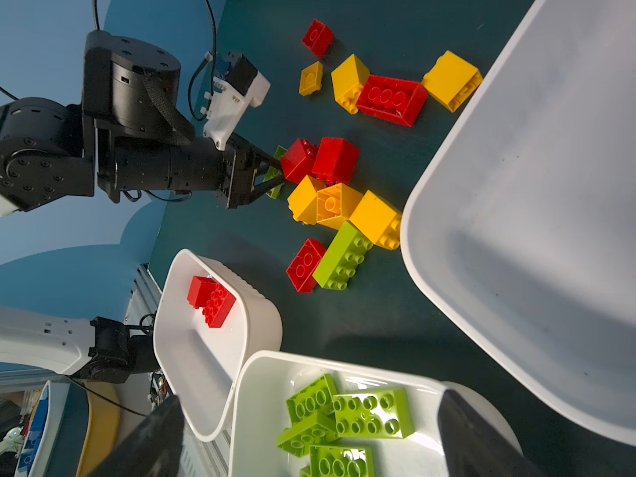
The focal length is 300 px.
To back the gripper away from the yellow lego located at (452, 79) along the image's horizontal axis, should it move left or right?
left
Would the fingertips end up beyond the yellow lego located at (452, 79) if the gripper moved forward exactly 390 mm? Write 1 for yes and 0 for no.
1
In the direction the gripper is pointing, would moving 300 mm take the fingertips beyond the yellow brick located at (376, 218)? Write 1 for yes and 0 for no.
1
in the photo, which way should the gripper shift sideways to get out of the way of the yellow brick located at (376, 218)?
left
